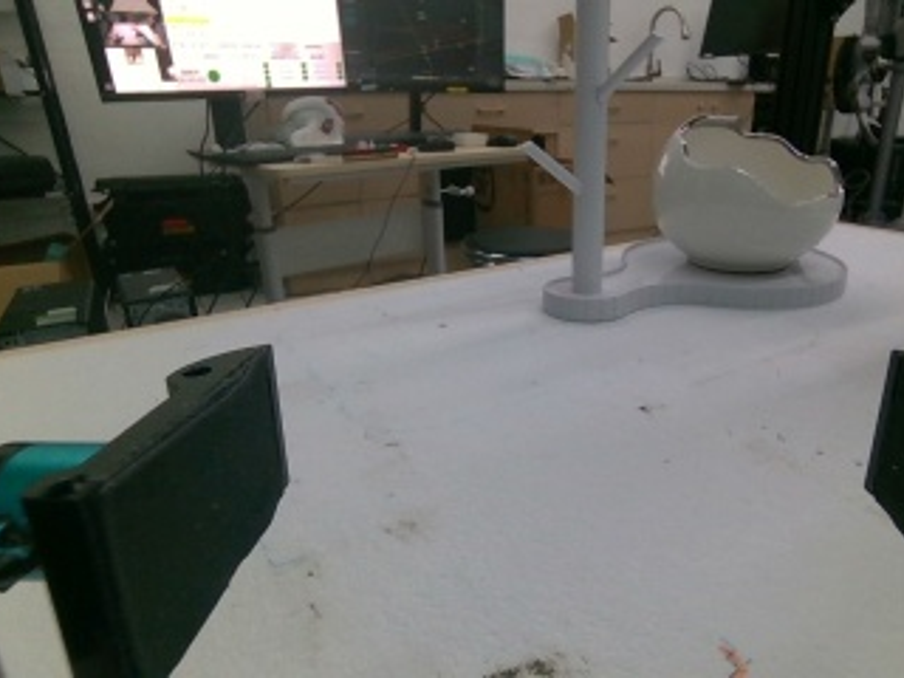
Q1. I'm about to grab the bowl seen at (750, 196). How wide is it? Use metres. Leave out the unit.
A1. 0.126

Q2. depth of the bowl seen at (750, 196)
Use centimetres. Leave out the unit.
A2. 40.5

